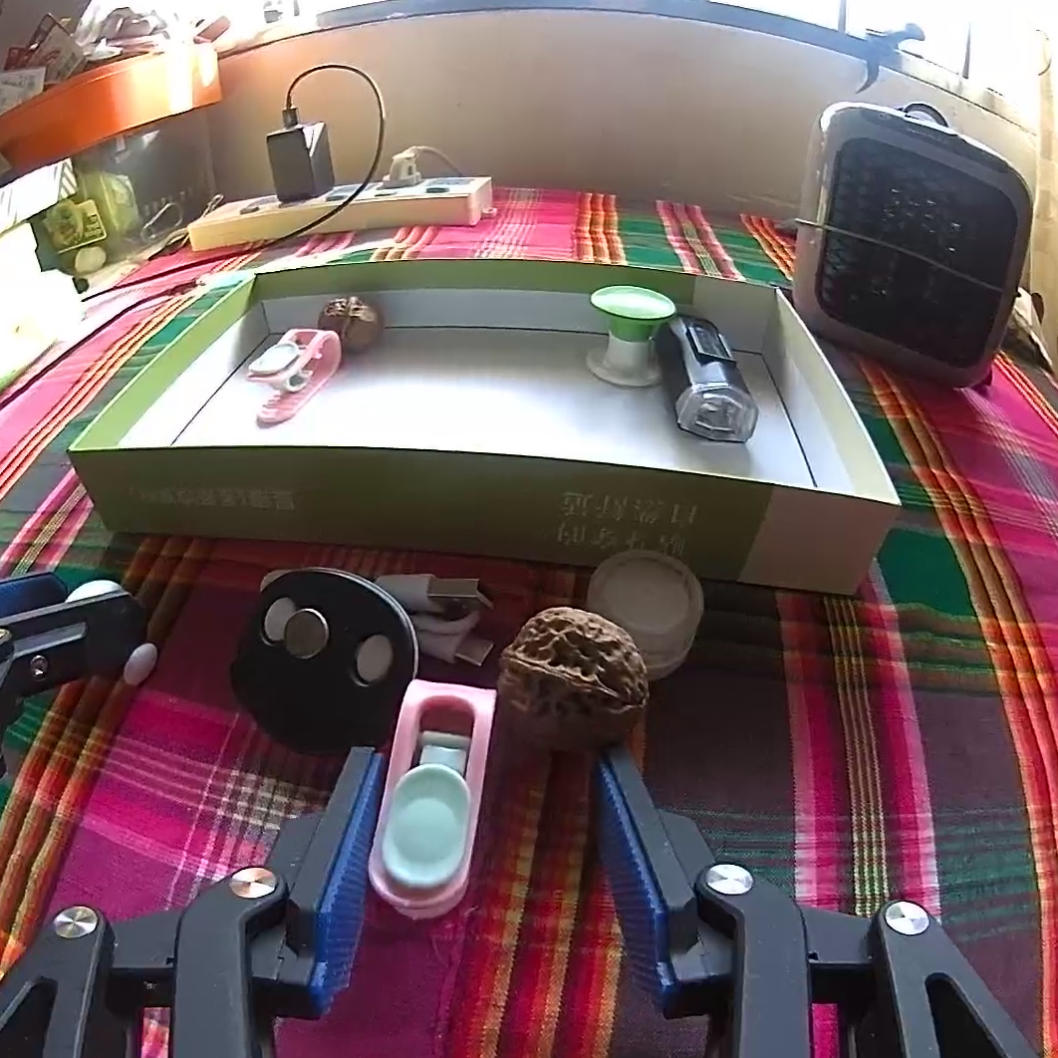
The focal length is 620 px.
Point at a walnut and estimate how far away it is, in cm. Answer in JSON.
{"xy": [573, 677], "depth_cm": 11.2}
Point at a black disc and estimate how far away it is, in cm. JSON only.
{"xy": [324, 663], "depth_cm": 12.9}
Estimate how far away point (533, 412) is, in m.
0.21
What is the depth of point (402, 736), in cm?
11.4
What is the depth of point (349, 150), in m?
0.50
